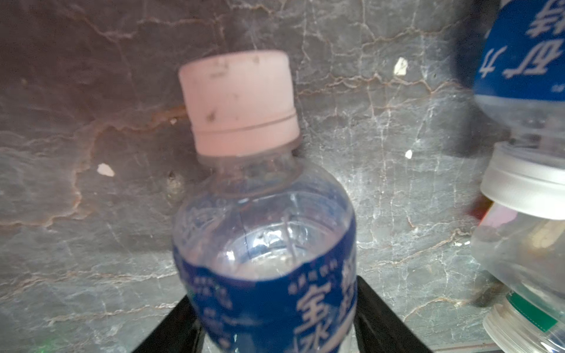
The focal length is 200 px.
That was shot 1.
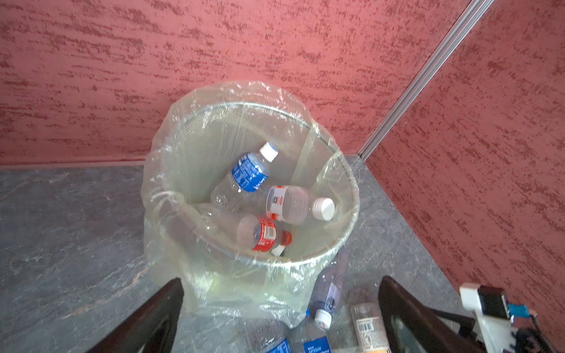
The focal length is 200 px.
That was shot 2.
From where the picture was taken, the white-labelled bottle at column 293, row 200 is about thirty-three centimetres away.
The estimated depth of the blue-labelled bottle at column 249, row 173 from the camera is thirty-eight centimetres.
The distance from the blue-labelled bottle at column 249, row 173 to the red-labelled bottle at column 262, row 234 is eleven centimetres.
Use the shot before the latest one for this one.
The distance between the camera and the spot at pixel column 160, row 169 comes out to nine centimetres.
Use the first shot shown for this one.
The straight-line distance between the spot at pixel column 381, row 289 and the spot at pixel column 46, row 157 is twenty-one centimetres.
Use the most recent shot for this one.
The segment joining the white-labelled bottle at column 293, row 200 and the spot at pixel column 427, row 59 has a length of sixty-eight centimetres.
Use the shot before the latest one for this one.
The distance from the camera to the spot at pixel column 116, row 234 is ten centimetres.
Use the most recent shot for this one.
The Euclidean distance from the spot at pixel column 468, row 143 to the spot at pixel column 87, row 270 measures ninety-eight centimetres.
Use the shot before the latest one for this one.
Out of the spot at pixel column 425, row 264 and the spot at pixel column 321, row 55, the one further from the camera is the spot at pixel column 425, row 264.
